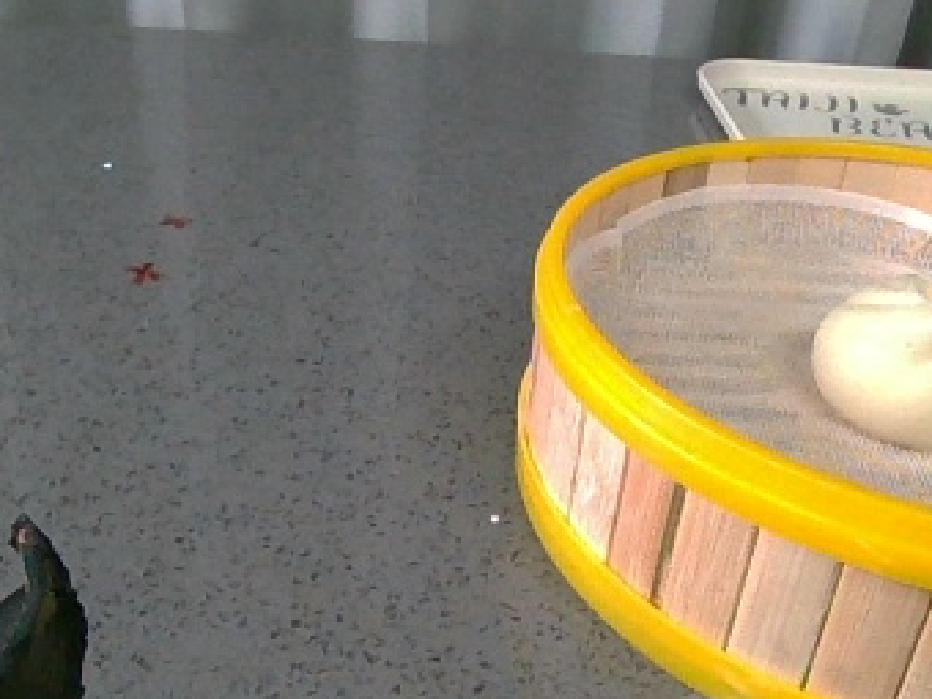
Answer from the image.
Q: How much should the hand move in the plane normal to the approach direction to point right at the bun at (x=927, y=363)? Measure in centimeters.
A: right 12.0 cm, down 6.9 cm
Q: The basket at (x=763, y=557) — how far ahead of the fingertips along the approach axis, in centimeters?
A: roughly 10.2 cm
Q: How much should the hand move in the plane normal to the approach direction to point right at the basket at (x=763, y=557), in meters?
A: right 0.061 m, down 0.078 m
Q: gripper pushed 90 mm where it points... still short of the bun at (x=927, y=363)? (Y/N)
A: Y
